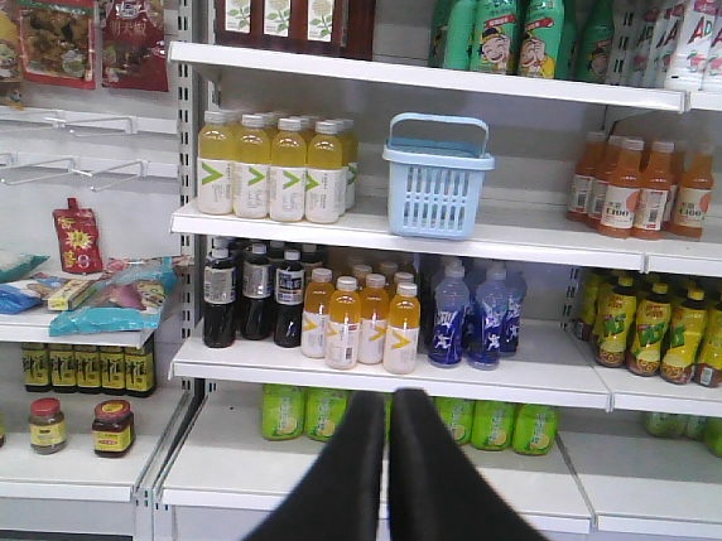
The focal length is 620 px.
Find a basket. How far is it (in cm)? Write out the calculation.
Location: (434, 178)
Edge pixels: (388, 172), (484, 180)
Size in pixels = sqrt((484 - 388)**2 + (180 - 172)**2) = 96 px
Actual size ~ 16.9 cm
Depth = focal length * actual size / size in pixels = 620 * 16.9 / 96 = 109.1 cm
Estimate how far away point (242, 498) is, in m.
1.26
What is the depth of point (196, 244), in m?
1.47
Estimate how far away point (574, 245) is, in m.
1.20
